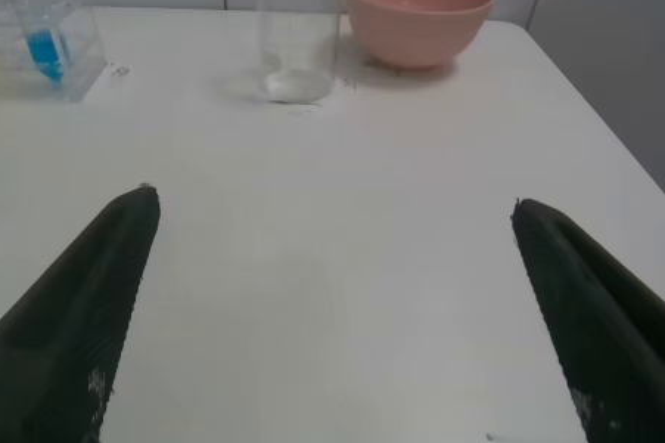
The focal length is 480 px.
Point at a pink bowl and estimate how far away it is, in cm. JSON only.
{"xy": [406, 33], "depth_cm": 44.6}
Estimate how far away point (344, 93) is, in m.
0.467
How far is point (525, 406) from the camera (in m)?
0.234
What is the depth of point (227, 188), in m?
0.355
